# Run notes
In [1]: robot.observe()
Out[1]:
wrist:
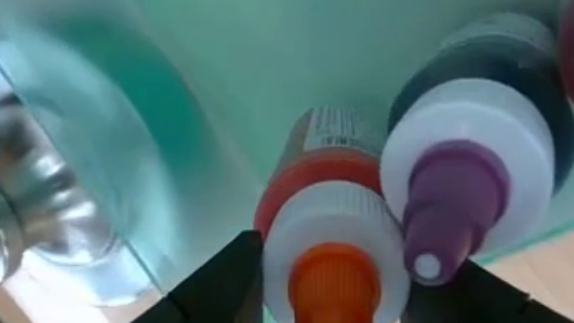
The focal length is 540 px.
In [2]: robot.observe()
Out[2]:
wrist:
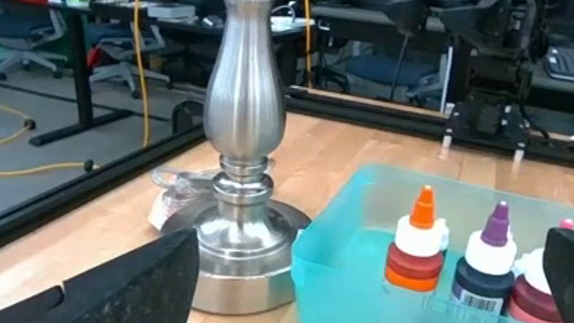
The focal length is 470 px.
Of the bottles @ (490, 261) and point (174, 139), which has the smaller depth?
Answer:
the bottles @ (490, 261)
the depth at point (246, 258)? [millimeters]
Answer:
346 mm
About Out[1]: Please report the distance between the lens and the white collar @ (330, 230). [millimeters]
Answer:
89 mm
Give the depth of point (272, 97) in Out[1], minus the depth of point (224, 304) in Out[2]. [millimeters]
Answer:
-127 mm
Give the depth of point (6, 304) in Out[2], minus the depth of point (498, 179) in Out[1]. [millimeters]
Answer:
260 mm
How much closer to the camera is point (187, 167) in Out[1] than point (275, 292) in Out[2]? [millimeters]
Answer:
132 mm
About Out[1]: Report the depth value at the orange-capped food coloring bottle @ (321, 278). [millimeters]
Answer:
83 mm
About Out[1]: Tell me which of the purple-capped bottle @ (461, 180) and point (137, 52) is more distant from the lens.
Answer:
point (137, 52)
